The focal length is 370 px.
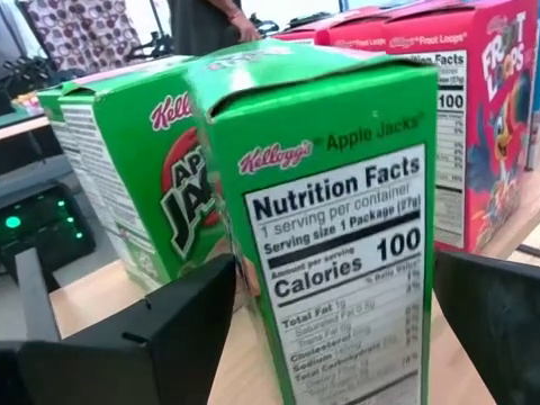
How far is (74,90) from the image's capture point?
0.154 metres

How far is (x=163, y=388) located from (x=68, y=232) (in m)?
2.527

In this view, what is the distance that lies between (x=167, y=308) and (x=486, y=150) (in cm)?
16.6

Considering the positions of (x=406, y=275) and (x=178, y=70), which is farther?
(x=178, y=70)

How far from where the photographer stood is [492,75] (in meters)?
0.157

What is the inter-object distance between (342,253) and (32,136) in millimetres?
2650

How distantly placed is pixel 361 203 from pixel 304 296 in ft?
0.078

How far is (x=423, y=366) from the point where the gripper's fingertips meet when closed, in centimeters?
3.6

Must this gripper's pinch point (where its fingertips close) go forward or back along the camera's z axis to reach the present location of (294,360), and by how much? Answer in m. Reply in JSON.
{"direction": "back", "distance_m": 0.024}

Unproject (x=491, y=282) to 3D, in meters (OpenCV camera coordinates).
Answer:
(0.049, 0.018, 0.077)

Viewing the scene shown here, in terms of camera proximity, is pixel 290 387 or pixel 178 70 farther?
pixel 178 70

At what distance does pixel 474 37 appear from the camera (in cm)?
14.2

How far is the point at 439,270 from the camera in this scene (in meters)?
0.100

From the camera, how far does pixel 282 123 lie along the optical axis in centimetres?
6.0

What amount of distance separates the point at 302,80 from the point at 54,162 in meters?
2.644

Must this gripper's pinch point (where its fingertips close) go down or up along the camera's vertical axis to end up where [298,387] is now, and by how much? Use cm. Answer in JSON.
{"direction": "down", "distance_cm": 2.5}

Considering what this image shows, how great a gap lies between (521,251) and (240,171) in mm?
457

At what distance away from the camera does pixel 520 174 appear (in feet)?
0.685

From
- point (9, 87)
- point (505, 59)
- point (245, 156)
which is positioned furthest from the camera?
point (9, 87)

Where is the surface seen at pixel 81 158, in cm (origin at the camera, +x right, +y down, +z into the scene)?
(-8.9, -2.1, 18.0)

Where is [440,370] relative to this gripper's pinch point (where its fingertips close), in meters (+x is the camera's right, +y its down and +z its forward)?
(0.127, 0.124, 0.189)

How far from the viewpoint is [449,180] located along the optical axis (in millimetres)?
176

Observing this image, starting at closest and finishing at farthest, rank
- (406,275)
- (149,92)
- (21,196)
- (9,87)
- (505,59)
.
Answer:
(406,275) < (149,92) < (505,59) < (21,196) < (9,87)

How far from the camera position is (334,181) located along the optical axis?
2.64 inches

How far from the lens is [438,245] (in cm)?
19.8

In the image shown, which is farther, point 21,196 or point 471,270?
point 21,196

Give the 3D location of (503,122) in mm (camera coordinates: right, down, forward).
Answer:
(119, -41, 176)
